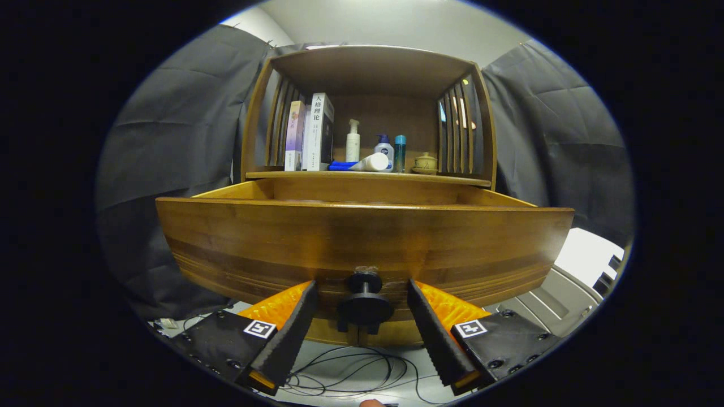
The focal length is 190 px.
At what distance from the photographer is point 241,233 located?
12.4cm

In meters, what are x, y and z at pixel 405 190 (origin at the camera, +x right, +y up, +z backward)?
(0.086, 0.052, -0.405)

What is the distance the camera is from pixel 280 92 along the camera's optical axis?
1.343ft

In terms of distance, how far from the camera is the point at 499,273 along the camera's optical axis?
138mm

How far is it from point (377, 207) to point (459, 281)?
107 mm

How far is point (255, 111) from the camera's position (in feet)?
1.029

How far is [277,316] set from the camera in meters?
0.081

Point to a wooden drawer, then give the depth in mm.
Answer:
(362, 238), 124 mm

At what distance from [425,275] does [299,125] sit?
511 mm

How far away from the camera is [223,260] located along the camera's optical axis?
0.436 feet

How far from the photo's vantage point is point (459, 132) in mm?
458

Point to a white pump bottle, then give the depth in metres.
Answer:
(353, 141), 0.543 metres

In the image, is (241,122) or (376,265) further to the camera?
(241,122)

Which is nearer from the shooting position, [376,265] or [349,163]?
[376,265]

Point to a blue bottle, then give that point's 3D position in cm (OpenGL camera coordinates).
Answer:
[400, 152], at (10.6, 21.3, -55.9)

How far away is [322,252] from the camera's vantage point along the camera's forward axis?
12.8 centimetres

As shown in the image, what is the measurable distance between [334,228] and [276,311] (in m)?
0.074

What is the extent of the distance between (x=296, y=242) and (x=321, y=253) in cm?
2.0

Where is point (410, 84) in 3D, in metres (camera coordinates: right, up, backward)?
(0.153, 0.511, -0.490)

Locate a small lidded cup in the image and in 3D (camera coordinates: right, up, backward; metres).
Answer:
[425, 163], at (0.188, 0.176, -0.561)

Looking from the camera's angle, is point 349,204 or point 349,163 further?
point 349,163
